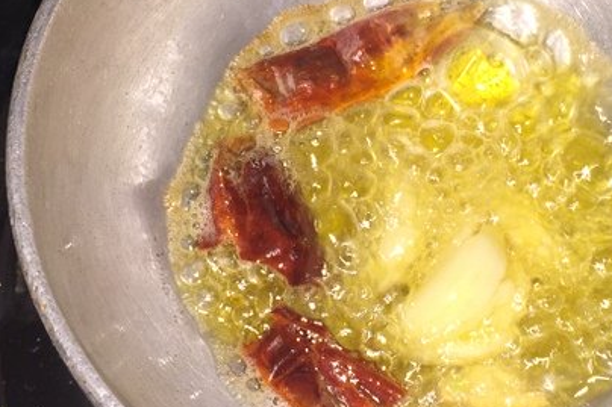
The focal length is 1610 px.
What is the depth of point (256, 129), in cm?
26.9
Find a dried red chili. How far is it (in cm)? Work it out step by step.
Pixel: (355, 61)
Edge pixels: (258, 100), (479, 6)
Size in pixels = √((479 − 258)² + (100 − 6)²) = 240 px
Real size ≈ 4.0 cm
Depth = focal length × real size ÷ size in pixels = 1610 × 4.0 ÷ 240 = 26.8 cm
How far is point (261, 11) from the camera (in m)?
0.277
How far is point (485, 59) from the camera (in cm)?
27.1
